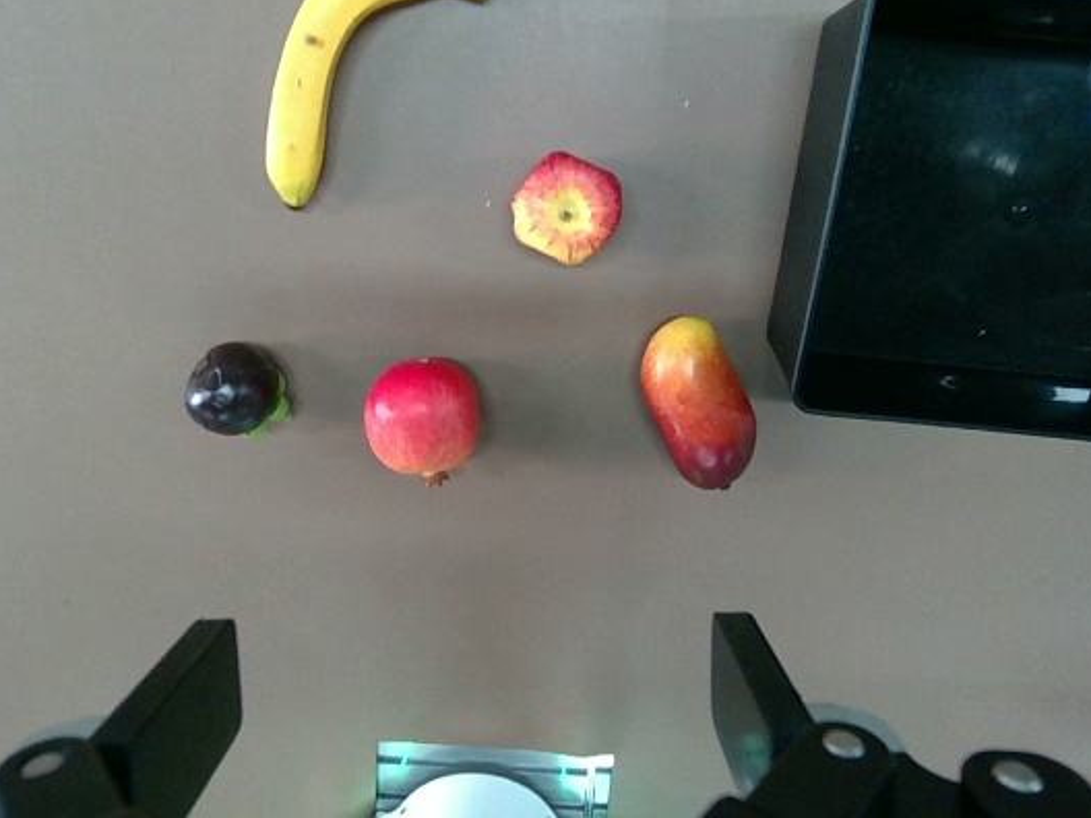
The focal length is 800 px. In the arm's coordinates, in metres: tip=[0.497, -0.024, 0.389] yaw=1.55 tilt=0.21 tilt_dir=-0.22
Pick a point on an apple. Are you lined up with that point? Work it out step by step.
Apple: pixel (569, 209)
Spot straight below the gripper: (538, 255)
Gap right in the picture ~ 0.021 m
Gap up in the picture ~ 0.038 m
Picture right, in the arm's axes = (cos(yaw), sin(yaw)) = (cos(1.55), sin(1.55)) = (0.021, 1.000)
Picture up, in the arm's axes = (-sin(yaw), cos(yaw)) = (-1.000, 0.021)
Move = gap right * picture right + gap up * picture up = 0.021 * (0.021, 1.000) + 0.038 * (-1.000, 0.021) = (-0.038, 0.022) m
Target = tip + move = (0.497, -0.024) + (-0.038, 0.022) = (0.459, -0.002) m
Length of the move = sqrt((-0.038)**2 + 0.022**2) = 0.044 m
Lined up (within 0.02 m)? 0.044 >= 0.02, so no
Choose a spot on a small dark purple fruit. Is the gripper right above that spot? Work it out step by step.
Small dark purple fruit: pixel (236, 389)
Spot straight below the gripper: (538, 255)
Gap right in the picture ~ -0.199 m
Gap up in the picture ~ -0.078 m
Picture right, in the arm's axes = (cos(yaw), sin(yaw)) = (cos(1.55), sin(1.55)) = (0.021, 1.000)
Picture up, in the arm's axes = (-sin(yaw), cos(yaw)) = (-1.000, 0.021)
Move = gap right * picture right + gap up * picture up = -0.199 * (0.021, 1.000) + (-0.078) * (-1.000, 0.021) = (0.074, -0.201) m
Target = tip + move = (0.497, -0.024) + (0.074, -0.201) = (0.571, -0.225) m
Length of the move = sqrt(0.074**2 + (-0.201)**2) = 0.214 m
Lined up (within 0.02 m)? 0.214 >= 0.02, so no
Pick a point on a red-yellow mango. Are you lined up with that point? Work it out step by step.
Red-yellow mango: pixel (697, 401)
Spot straight below the gripper: (538, 255)
Gap right in the picture ~ 0.102 m
Gap up in the picture ~ -0.086 m
Picture right, in the arm's axes = (cos(yaw), sin(yaw)) = (cos(1.55), sin(1.55)) = (0.021, 1.000)
Picture up, in the arm's axes = (-sin(yaw), cos(yaw)) = (-1.000, 0.021)
Move = gap right * picture right + gap up * picture up = 0.102 * (0.021, 1.000) + (-0.086) * (-1.000, 0.021) = (0.088, 0.100) m
Target = tip + move = (0.497, -0.024) + (0.088, 0.100) = (0.585, 0.076) m
Length of the move = sqrt(0.088**2 + 0.100**2) = 0.133 m
Lined up (within 0.02 m)? 0.133 >= 0.02, so no
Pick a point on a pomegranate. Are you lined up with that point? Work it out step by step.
Pomegranate: pixel (422, 416)
Spot straight below the gripper: (538, 255)
Gap right in the picture ~ -0.073 m
Gap up in the picture ~ -0.092 m
Picture right, in the arm's axes = (cos(yaw), sin(yaw)) = (cos(1.55), sin(1.55)) = (0.021, 1.000)
Picture up, in the arm's axes = (-sin(yaw), cos(yaw)) = (-1.000, 0.021)
Move = gap right * picture right + gap up * picture up = -0.073 * (0.021, 1.000) + (-0.092) * (-1.000, 0.021) = (0.090, -0.075) m
Target = tip + move = (0.497, -0.024) + (0.090, -0.075) = (0.587, -0.099) m
Length of the move = sqrt(0.090**2 + (-0.075)**2) = 0.117 m
Lined up (within 0.02 m)? 0.117 >= 0.02, so no
